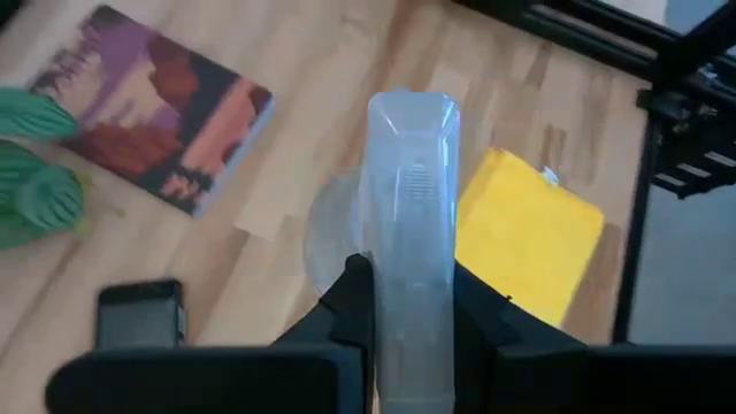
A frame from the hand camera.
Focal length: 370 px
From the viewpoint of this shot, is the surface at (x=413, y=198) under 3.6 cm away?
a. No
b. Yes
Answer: a. No
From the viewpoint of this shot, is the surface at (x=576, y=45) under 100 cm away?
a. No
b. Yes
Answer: b. Yes
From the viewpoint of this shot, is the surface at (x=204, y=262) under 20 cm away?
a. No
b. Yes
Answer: a. No
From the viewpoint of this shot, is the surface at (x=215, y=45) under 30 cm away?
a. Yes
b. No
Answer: b. No
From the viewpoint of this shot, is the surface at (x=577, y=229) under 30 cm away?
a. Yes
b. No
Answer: b. No
